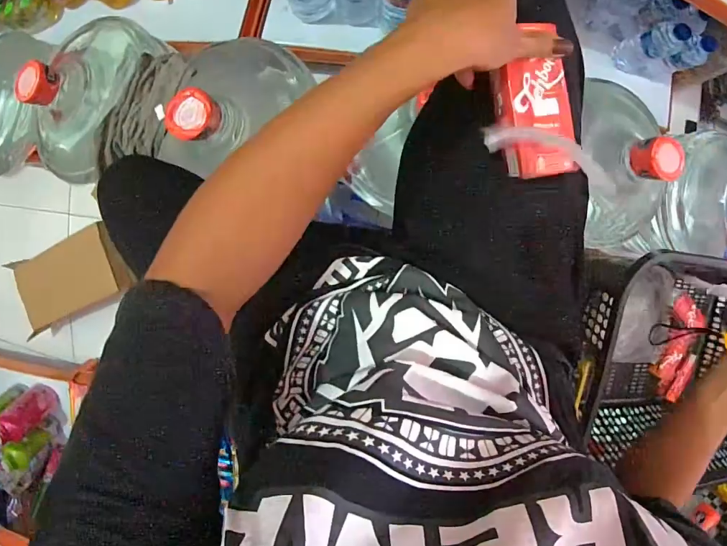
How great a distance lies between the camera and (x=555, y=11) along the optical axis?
34.8 cm

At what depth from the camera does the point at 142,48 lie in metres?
0.552

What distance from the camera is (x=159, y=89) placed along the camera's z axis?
0.547 meters

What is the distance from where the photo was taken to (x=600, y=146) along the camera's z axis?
2.252 ft

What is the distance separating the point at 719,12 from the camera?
0.384 metres

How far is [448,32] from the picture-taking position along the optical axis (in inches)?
8.72

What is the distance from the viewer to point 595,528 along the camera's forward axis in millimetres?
173

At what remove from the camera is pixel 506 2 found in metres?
0.231

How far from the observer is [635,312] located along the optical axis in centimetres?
75.5
